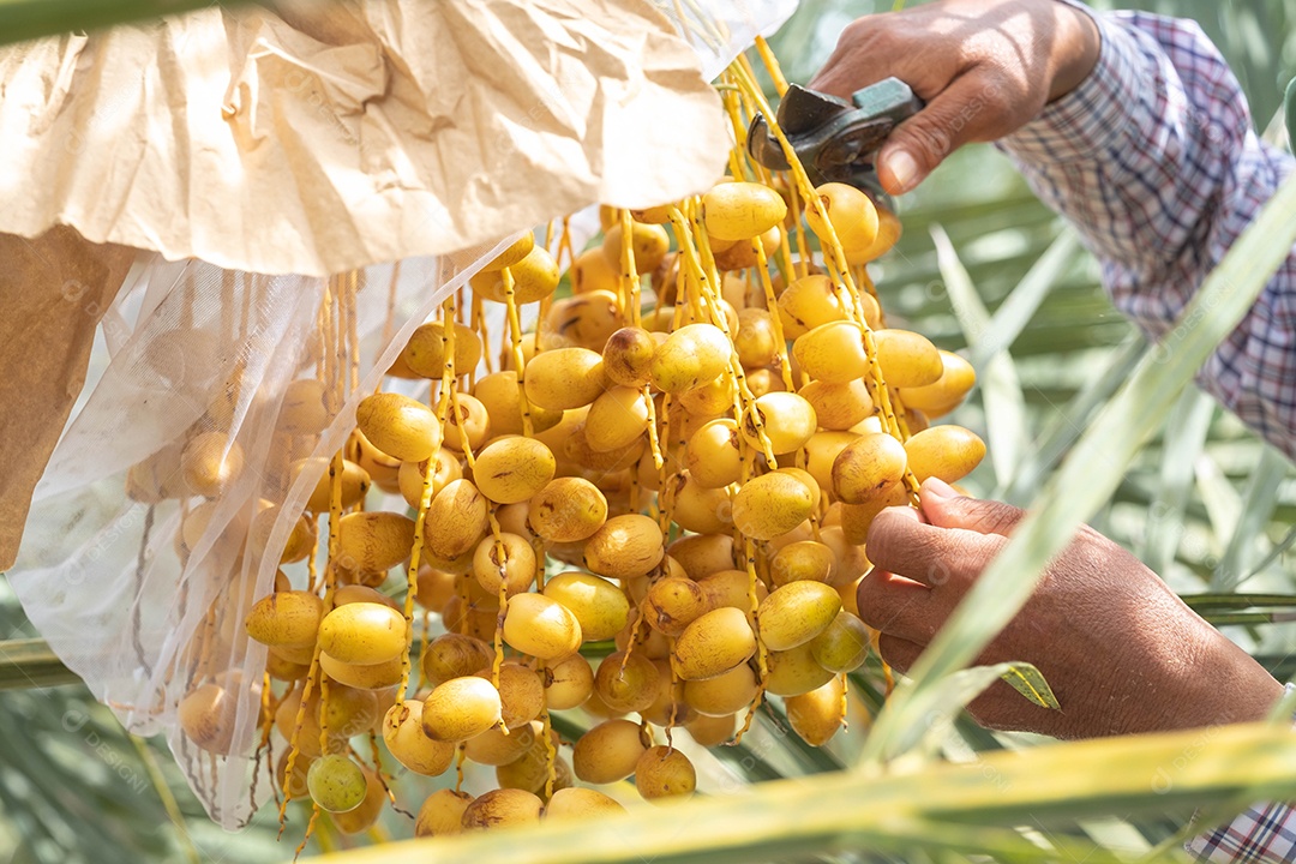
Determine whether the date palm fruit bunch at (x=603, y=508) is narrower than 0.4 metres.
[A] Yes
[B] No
A
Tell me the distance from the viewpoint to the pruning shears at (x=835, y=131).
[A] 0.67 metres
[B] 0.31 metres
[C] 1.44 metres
A
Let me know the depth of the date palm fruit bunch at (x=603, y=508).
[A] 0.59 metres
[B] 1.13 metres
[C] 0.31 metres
A
